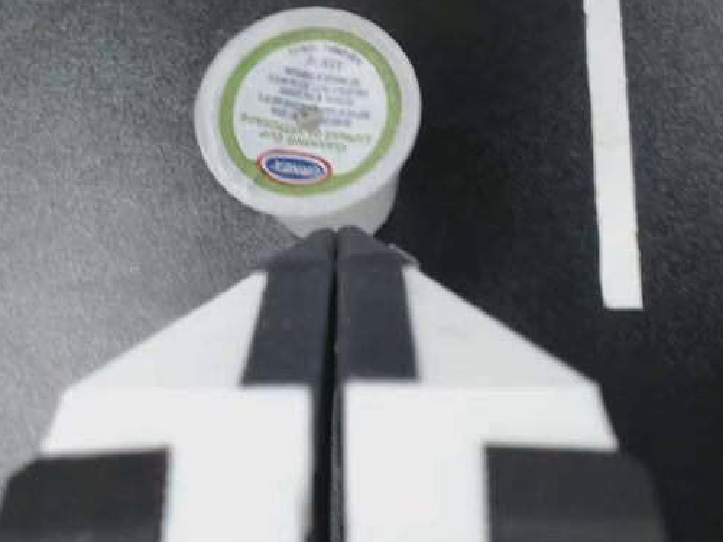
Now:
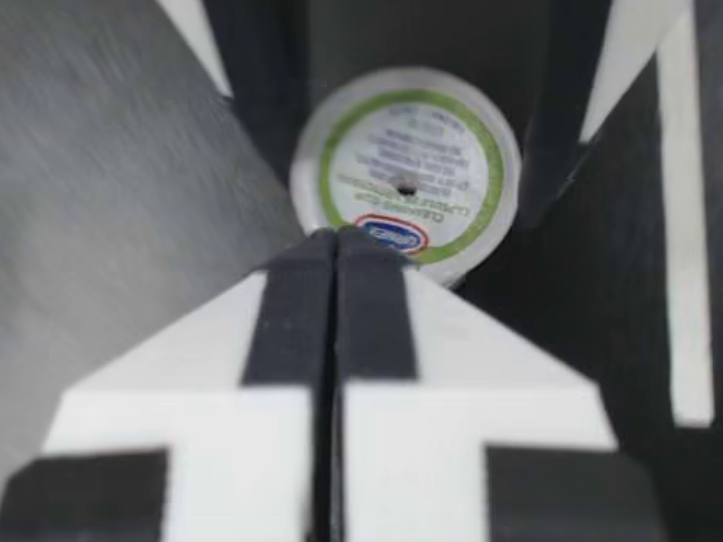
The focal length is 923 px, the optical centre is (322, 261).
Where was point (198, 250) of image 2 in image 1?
[127, 166]
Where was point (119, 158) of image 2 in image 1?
[44, 79]
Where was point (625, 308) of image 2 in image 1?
[553, 202]
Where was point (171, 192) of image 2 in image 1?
[98, 111]
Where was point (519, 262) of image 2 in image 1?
[448, 162]
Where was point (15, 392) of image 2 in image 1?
out of view
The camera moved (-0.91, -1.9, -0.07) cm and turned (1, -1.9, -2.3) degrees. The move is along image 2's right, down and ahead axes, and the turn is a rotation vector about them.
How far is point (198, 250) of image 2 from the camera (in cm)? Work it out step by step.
In image 1: (127, 166)
Lens distortion: small
Corrected for the turn = (127, 166) rotated by (-1, 1.9, 2.3) degrees = (163, 176)
Disparity in y = 176 - 250 = -74 px
Pixels from centre = 176 - 261 = -85 px
Depth = (focal length * move down - pixels from centre * move ahead) / disparity = (923 * (-1.9) - (-85) * (-0.07)) / (-74) = (-1753.7 - 5.95) / (-74) = -1759.65 / (-74) = 23.8 cm
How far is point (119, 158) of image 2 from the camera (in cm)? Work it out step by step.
In image 1: (44, 79)
Lens distortion: small
Corrected for the turn = (44, 79) rotated by (-1, 1.9, 2.3) degrees = (85, 87)
Disparity in y = 87 - 158 = -71 px
Pixels from centre = 87 - 261 = -174 px
Depth = (focal length * move down - pixels from centre * move ahead) / disparity = (923 * (-1.9) - (-174) * (-0.07)) / (-71) = (-1753.7 - 12.18) / (-71) = -1765.88 / (-71) = 24.9 cm
